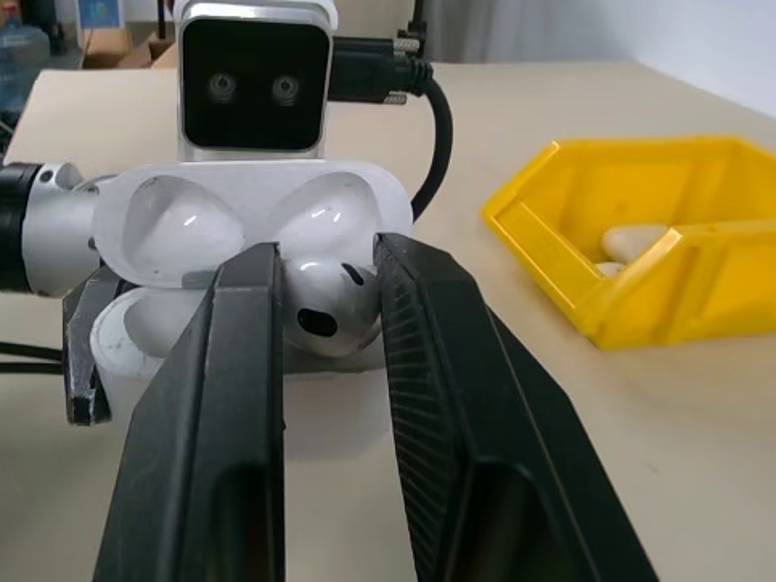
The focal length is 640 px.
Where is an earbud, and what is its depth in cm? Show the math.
Position in the image: (331, 301)
Edge pixels: (330, 261), (330, 356)
Size in the image = 356 − 261 = 95 px
Physical size ≈ 1.5 cm
Depth = focal length × physical size / size in the image = 640 × 1.5 / 95 = 10.1 cm
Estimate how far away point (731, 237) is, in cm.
29.1
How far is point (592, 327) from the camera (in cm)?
30.4
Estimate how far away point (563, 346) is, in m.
0.324
